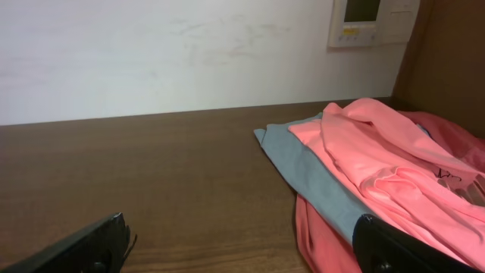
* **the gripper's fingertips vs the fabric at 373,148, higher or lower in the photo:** lower
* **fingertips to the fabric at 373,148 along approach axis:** 27.6 centimeters
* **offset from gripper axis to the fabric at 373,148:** right 21.0 centimeters and down 10.8 centimeters
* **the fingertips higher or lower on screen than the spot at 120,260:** higher
